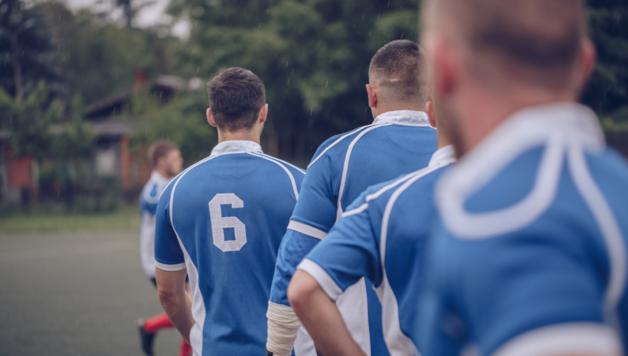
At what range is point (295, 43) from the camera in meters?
22.4

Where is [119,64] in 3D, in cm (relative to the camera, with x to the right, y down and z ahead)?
(-1987, -1158, 5431)

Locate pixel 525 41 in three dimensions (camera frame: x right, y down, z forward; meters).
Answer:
(0.32, -0.21, 0.81)

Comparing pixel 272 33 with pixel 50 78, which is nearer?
pixel 272 33

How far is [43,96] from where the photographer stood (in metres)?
28.5

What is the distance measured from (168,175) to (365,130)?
5.79 meters

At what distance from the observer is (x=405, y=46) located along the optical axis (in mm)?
2701

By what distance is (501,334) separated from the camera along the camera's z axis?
0.71 metres

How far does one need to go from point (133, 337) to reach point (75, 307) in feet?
7.23

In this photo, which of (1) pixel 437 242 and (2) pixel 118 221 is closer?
(1) pixel 437 242

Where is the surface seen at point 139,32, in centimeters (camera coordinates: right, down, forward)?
(-1821, -1520, 5538)

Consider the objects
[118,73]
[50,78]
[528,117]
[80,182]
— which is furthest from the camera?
[118,73]

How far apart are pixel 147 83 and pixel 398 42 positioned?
36.9 meters

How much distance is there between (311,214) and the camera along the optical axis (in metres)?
2.25

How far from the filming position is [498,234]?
740 mm

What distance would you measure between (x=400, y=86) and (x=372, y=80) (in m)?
0.17

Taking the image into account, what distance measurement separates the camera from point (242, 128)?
3.00m

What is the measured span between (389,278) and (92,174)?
28.3 m

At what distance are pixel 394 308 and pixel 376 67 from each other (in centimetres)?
142

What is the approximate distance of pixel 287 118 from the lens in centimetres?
2612

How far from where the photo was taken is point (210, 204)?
2.81 meters

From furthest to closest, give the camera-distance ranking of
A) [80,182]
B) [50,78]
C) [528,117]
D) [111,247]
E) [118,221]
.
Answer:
1. [50,78]
2. [80,182]
3. [118,221]
4. [111,247]
5. [528,117]

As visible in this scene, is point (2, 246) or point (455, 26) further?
point (2, 246)
